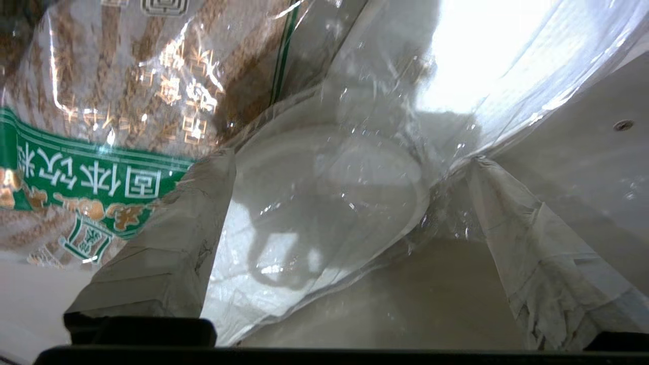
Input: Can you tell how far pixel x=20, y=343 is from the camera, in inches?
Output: 15.1 in.
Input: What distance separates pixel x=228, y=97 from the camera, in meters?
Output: 0.174 m.
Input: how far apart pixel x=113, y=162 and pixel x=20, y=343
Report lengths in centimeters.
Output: 37.5 cm.
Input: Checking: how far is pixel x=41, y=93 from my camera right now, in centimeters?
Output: 15.5 cm.
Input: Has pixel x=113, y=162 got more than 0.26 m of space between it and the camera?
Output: Nope.
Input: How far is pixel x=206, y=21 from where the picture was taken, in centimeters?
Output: 15.1 cm.
